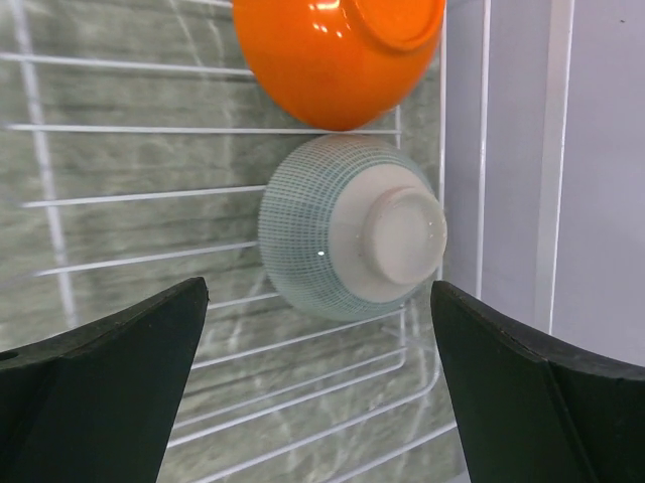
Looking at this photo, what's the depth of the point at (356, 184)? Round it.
The depth is 19 centimetres.

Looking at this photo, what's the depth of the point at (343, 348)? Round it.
The depth is 28 centimetres.

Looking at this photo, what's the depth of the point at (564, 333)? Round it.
The depth is 28 centimetres.

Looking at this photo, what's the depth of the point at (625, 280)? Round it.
The depth is 24 centimetres.

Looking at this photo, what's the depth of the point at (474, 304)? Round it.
The depth is 12 centimetres.

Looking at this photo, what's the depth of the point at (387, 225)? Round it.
The depth is 19 centimetres.

